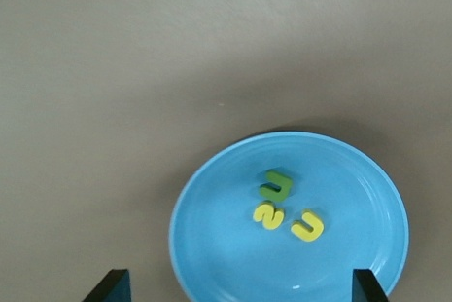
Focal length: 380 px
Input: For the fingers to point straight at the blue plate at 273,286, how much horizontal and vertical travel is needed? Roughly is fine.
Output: Relative to where the gripper currently aims, the blue plate at 273,286 lies 2 centimetres to the right and 9 centimetres down.
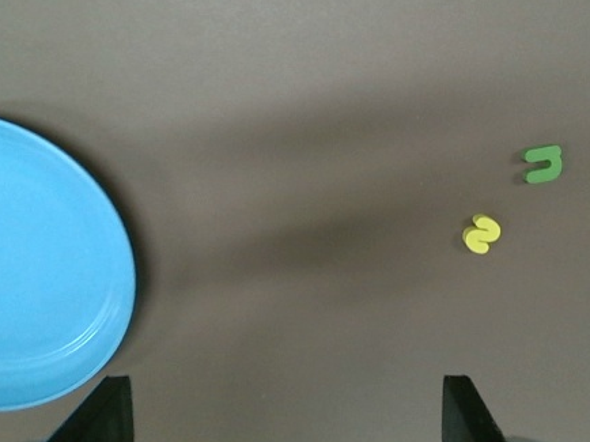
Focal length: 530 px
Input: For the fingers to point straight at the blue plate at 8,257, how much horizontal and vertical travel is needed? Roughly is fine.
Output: Relative to where the gripper currently aims, the blue plate at 8,257 lies 19 centimetres to the left and 0 centimetres up.
